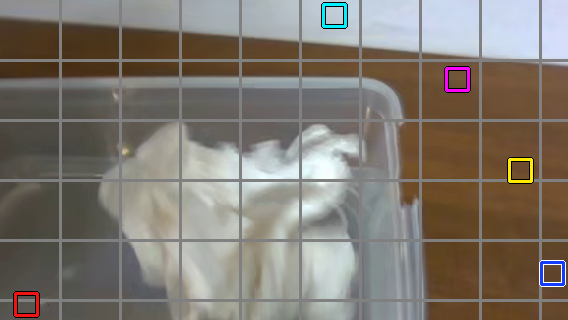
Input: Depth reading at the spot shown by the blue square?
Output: Around 29.2 cm.
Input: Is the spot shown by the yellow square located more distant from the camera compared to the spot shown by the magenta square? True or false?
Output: False.
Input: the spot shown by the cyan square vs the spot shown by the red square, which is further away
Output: The spot shown by the cyan square is deeper.
